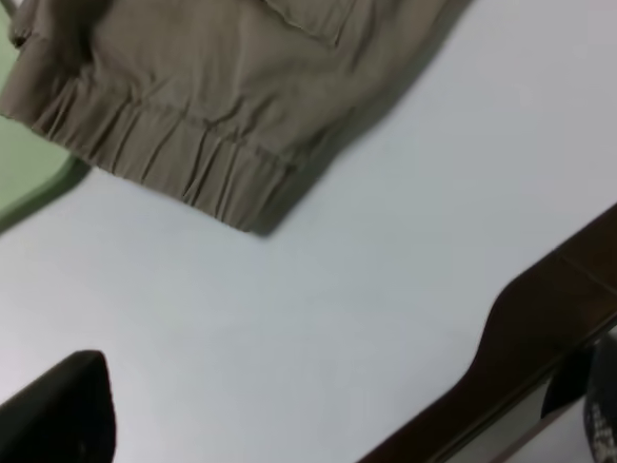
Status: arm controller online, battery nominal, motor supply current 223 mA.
Input: how far the waistband at x=161, y=147 from the point at x=387, y=254
Answer in meters. Format: JSON
Output: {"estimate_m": 0.125}
Input: what depth is the point at x=466, y=53 at
Answer in meters. Format: JSON
Output: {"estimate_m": 0.363}
Input: Depth estimate for the waistband at x=161, y=147, please. Answer in meters. Format: JSON
Output: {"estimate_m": 0.308}
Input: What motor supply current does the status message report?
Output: The reported motor supply current is 223 mA.
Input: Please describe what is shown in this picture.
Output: A brownish-khaki garment with a gathered elastic edge lies on a white surface beside a partly visible green object, with dark gripper fingers at the lower corners and a dark brown edge at the lower right.
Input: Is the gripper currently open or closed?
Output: The gripper is open.
